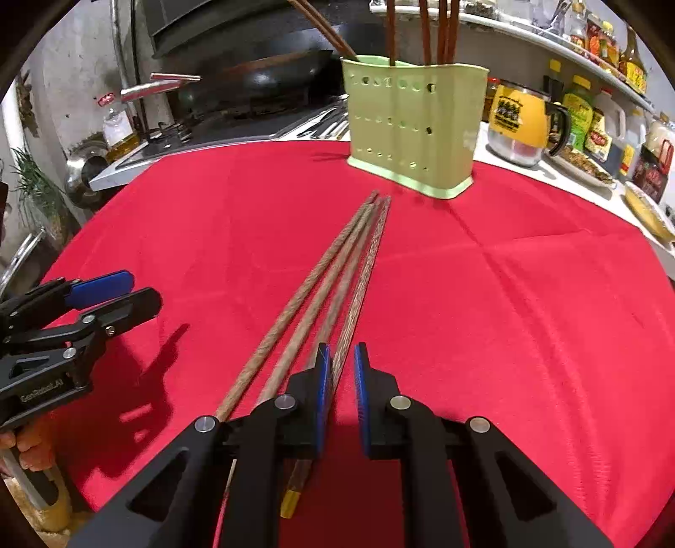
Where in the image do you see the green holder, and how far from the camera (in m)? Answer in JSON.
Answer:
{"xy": [411, 126], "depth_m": 0.199}

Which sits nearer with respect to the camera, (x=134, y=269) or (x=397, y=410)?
(x=397, y=410)

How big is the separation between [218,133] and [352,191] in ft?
1.482

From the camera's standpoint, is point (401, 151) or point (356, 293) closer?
point (356, 293)

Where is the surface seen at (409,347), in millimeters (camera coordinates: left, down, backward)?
(-38, 33, -139)

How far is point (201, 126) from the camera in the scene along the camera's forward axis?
59.2 cm

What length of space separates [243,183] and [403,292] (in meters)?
0.234

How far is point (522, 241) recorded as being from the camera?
0.188 m

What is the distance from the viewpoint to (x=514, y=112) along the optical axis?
247mm

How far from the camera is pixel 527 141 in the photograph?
26.3cm

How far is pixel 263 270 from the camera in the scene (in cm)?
18.4

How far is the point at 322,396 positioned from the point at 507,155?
0.423 meters

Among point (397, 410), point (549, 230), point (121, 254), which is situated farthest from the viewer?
point (121, 254)

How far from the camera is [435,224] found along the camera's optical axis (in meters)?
0.206

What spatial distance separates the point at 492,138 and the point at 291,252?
371 millimetres

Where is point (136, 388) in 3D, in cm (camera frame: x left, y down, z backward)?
(13.9, 6.8, -12.6)

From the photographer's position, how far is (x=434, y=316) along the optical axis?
150 mm

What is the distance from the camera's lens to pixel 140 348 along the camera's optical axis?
14.6 centimetres
